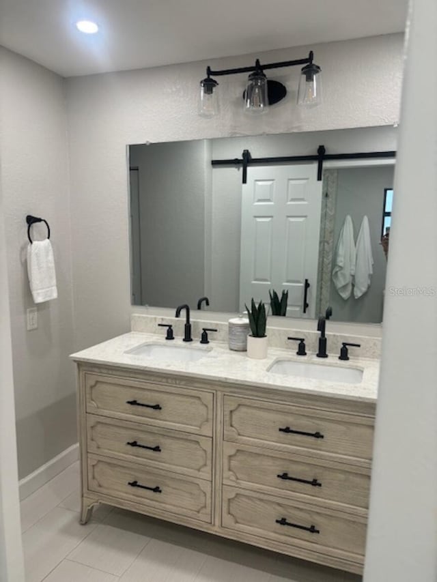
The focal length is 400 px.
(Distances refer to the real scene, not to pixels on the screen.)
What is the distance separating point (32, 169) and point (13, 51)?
59 cm

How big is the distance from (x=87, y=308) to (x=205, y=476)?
1.35m

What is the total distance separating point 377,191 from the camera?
193 cm

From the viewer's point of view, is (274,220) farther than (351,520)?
Yes

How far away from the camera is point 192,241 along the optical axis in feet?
7.71

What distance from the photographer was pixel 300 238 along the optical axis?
6.96ft

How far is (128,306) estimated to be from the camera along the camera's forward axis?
2535mm

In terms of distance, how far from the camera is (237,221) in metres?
2.23

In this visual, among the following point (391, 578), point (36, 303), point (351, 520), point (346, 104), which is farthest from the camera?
point (36, 303)

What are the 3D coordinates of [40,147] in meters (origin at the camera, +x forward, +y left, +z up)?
(2.36, 1.03, 0.83)

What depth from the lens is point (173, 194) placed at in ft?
7.72

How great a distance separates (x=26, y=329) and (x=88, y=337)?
435 millimetres

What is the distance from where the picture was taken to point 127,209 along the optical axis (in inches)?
96.7

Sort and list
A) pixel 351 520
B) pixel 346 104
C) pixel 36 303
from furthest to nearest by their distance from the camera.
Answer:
pixel 36 303 → pixel 346 104 → pixel 351 520

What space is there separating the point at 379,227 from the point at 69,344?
2013mm

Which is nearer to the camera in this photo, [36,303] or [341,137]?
[341,137]

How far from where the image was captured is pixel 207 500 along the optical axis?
184 centimetres

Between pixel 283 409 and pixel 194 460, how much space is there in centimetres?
50

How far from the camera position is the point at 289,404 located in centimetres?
167

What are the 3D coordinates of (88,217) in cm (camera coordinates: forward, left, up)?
(256, 82, 47)

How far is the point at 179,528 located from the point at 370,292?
156cm

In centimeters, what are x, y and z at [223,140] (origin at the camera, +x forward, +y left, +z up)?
(220, -3, 82)

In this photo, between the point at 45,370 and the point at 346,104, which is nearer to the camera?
the point at 346,104
